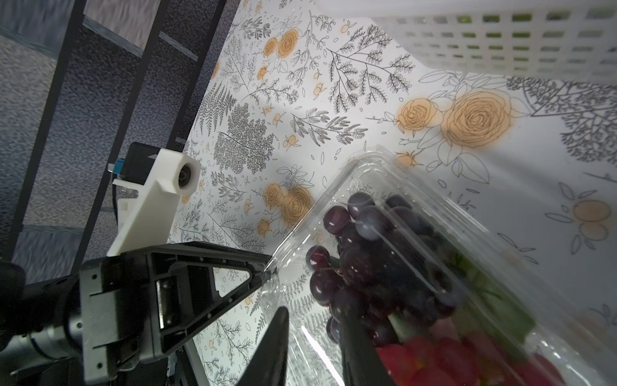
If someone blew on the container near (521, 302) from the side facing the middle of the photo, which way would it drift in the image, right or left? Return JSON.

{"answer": "right"}

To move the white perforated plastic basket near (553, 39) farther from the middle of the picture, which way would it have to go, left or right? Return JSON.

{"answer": "right"}

